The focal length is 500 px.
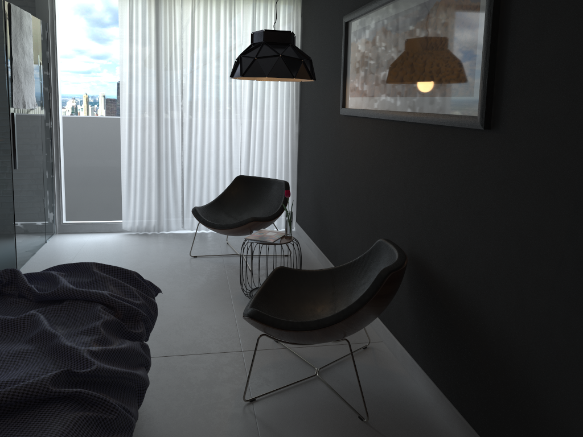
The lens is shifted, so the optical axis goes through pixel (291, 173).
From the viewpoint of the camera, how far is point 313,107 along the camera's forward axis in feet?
15.7

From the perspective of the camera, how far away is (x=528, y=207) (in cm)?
175

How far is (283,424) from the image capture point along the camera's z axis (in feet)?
7.32

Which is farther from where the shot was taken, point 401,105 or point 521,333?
point 401,105

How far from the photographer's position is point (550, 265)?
1640 millimetres

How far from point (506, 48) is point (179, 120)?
3863 mm

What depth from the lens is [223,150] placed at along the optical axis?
533cm

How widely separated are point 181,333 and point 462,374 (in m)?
1.68

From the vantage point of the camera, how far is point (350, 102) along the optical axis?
145 inches

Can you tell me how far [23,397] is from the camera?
1419 millimetres

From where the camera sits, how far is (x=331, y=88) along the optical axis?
4.19 meters

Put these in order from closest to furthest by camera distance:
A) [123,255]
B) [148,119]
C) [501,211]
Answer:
[501,211] → [123,255] → [148,119]

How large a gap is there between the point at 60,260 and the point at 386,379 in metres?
3.05

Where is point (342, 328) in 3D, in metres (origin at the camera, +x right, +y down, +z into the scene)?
(0.23, 0.69, 2.24)

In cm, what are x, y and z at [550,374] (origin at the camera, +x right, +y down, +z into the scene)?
(84, 66, 164)

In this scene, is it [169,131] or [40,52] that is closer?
[40,52]

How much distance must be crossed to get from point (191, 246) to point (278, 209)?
86cm

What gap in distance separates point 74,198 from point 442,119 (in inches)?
165

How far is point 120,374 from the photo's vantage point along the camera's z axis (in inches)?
66.8

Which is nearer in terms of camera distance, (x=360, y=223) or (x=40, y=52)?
(x=360, y=223)

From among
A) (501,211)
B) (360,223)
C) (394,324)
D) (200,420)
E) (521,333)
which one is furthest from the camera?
(360,223)

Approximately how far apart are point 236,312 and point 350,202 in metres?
1.12

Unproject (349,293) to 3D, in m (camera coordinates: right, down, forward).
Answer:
(0.32, 0.66, 2.77)
